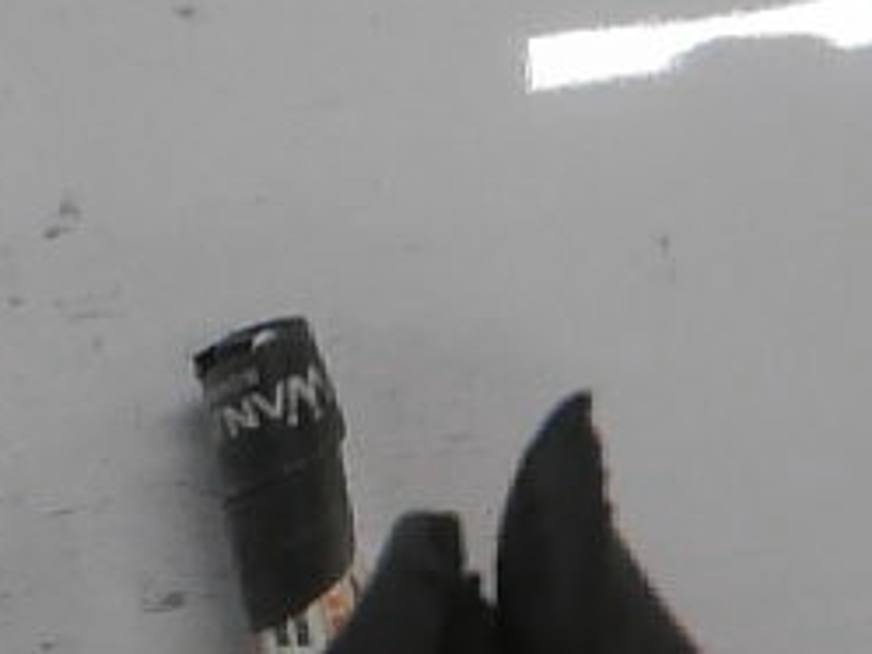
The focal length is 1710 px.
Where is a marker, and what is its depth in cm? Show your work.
Position in the image: (271, 396)
Endpoints: (228, 524), (348, 500)
Size in pixels = sqrt((348 - 228)^2 + (524 - 500)^2) = 122 px
Actual size: about 1.9 cm
Distance = focal length * actual size / size in pixels = 1710 * 1.9 / 122 = 26.6 cm
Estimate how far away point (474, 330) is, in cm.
29.2
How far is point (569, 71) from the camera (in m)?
0.289
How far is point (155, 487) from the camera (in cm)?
29.1
